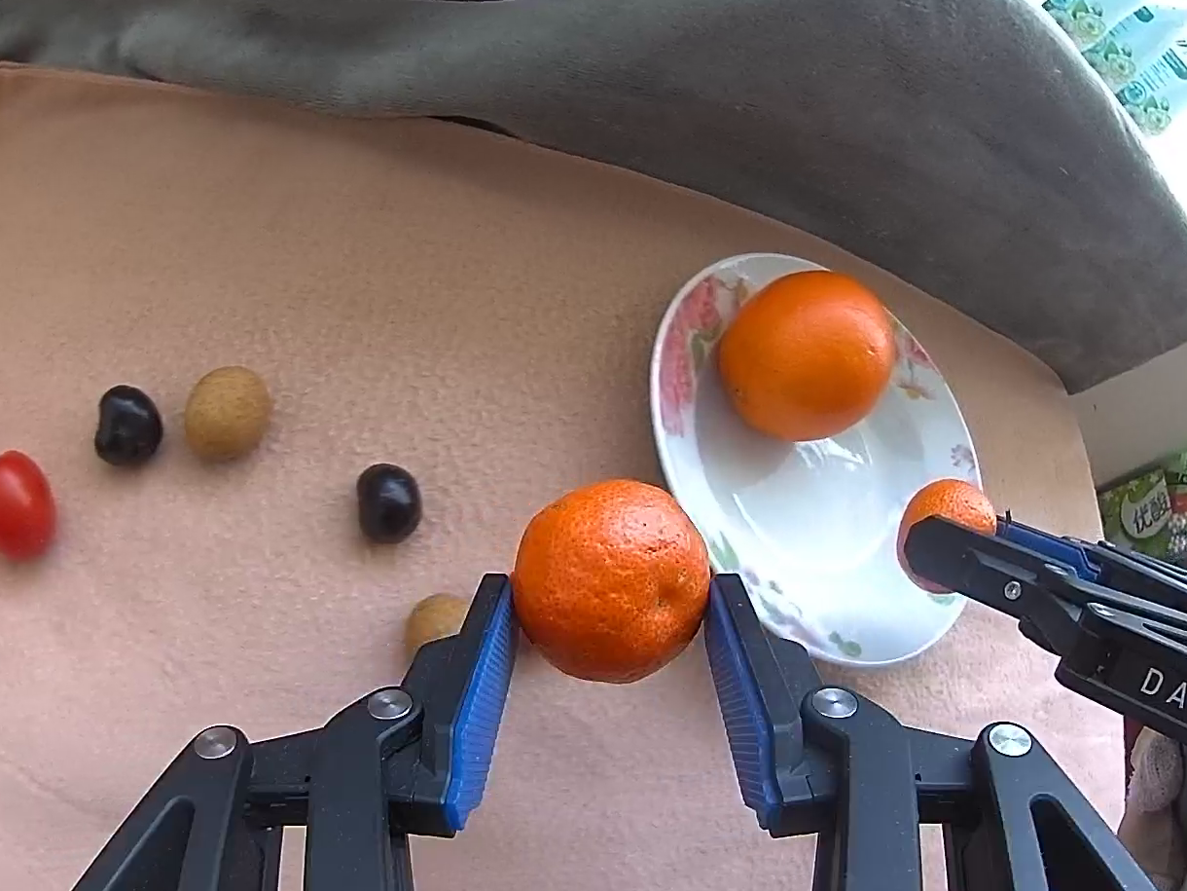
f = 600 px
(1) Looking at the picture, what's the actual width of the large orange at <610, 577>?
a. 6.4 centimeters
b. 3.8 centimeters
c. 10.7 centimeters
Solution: b
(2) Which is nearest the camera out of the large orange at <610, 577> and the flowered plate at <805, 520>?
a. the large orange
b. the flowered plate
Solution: a
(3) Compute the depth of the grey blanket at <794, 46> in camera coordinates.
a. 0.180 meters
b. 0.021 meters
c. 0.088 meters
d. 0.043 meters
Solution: a
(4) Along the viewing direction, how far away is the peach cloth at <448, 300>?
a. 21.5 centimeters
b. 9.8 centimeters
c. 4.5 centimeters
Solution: a
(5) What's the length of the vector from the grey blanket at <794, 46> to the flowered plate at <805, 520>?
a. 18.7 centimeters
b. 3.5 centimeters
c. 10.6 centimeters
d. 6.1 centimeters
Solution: a
